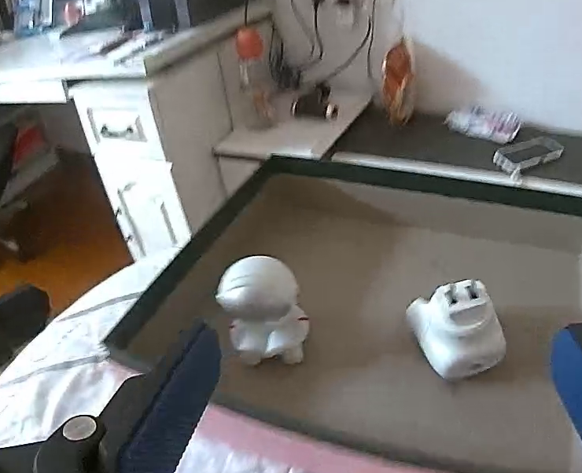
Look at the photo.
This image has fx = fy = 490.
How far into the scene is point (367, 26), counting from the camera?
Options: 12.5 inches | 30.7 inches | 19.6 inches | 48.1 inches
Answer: 48.1 inches
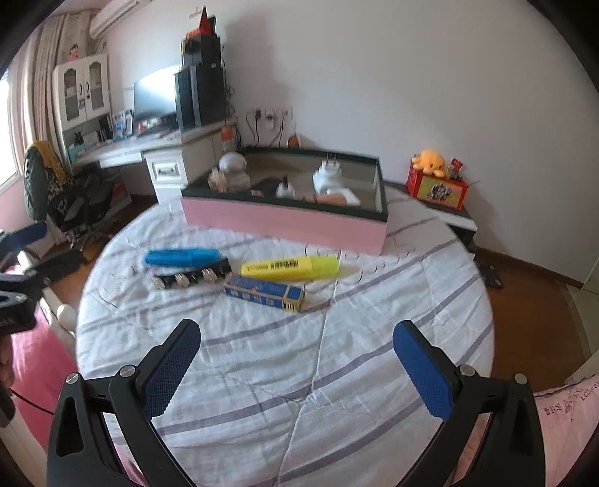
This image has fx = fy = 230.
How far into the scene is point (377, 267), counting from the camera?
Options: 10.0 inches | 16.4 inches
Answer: 10.0 inches
